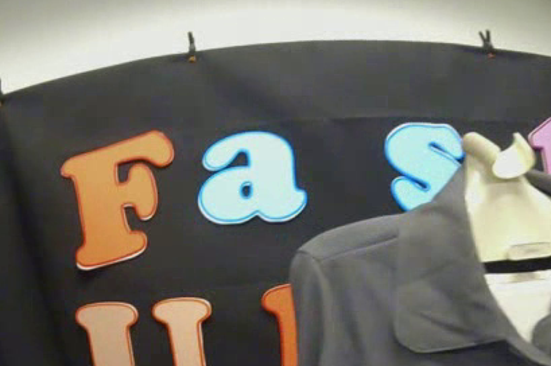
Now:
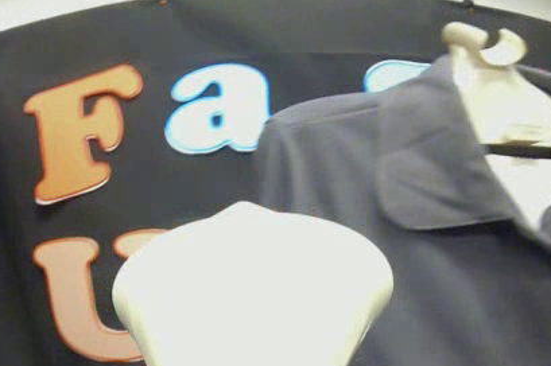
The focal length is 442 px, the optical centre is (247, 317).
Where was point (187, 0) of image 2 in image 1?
[215, 57]
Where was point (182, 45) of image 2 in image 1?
[211, 108]
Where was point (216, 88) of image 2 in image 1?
[244, 157]
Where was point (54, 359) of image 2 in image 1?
out of view
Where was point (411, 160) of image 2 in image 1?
[423, 292]
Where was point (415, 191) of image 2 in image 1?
[425, 320]
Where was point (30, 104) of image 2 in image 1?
[66, 168]
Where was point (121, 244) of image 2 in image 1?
[159, 310]
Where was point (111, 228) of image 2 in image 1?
[149, 294]
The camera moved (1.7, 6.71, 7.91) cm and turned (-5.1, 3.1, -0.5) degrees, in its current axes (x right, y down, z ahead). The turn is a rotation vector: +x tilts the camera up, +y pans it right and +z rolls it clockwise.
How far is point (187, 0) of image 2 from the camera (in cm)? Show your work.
Match in image 1: (215, 57)
Lens distortion: too large to triangulate
Estimated depth ≈ 84.2 cm
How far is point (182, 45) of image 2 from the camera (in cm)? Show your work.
Match in image 1: (211, 108)
Lens distortion: too large to triangulate
Estimated depth ≈ 86.9 cm
